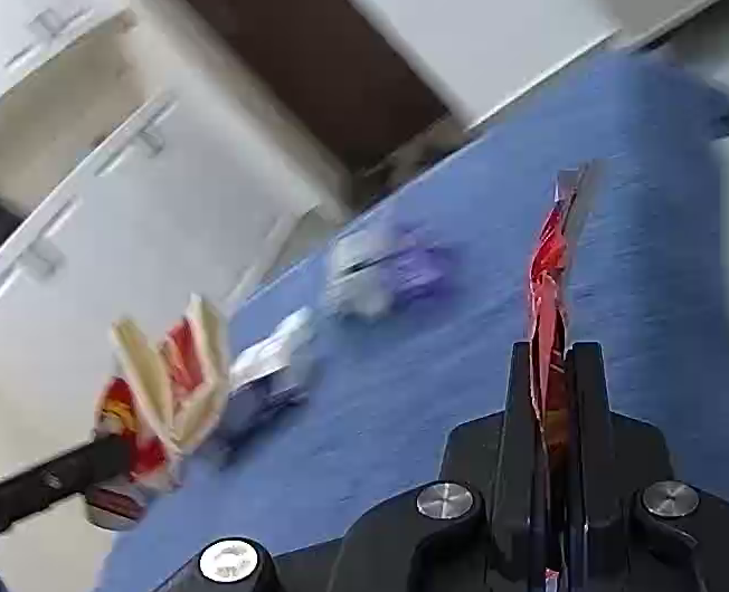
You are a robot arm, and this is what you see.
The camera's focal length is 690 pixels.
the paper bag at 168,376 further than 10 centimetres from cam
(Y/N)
Y.
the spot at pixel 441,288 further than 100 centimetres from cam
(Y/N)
N.
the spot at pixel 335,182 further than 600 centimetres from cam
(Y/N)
N.
